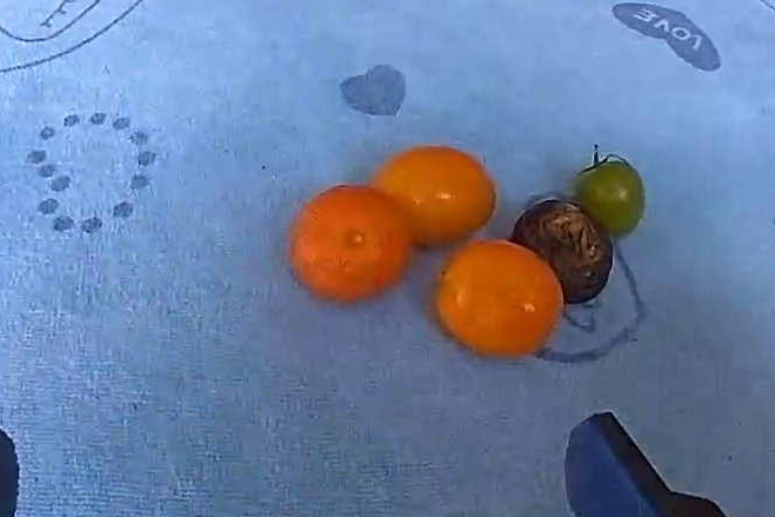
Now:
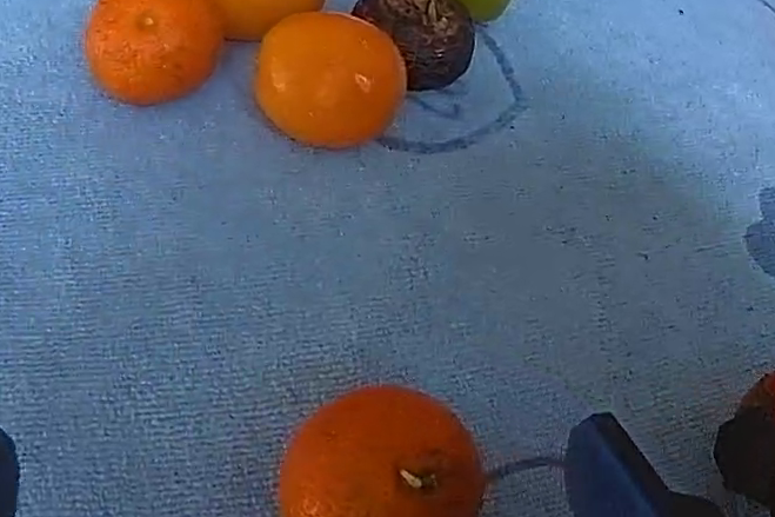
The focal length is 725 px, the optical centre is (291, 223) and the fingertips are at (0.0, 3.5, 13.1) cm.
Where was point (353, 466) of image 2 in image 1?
out of view
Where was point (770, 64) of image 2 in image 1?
out of view
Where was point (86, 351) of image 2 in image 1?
out of view
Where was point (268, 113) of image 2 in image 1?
[446, 322]
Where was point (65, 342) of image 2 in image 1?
[279, 511]
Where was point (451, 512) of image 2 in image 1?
out of view
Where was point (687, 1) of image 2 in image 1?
out of view
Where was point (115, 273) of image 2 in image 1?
[321, 456]
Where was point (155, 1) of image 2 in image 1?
[361, 219]
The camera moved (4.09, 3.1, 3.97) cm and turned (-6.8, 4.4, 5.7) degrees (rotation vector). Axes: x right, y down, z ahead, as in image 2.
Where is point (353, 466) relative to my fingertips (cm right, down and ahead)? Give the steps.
Same point in image 1: out of view, so can't triangulate
Estimated depth ≈ 11.9 cm
Right of the camera ≈ 1.1 cm
Down from the camera ≈ 4.2 cm
From the fingertips = (right, down, depth) - fingertips = (1.1, 4.2, 11.9) - (0.0, 3.5, 13.1) = (1.1, 0.7, -1.2) cm
If I closed now, would that point be between the fingertips? yes
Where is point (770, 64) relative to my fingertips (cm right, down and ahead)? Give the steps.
Same point in image 1: out of view, so can't triangulate
Estimated depth ≈ 24.6 cm
Right of the camera ≈ 19.7 cm
Down from the camera ≈ -6.5 cm
From the fingertips = (right, down, depth) - fingertips = (19.7, -6.5, 24.6) - (0.0, 3.5, 13.1) = (19.7, -10.0, 11.5) cm
If I closed now, would that point be between the fingertips? no
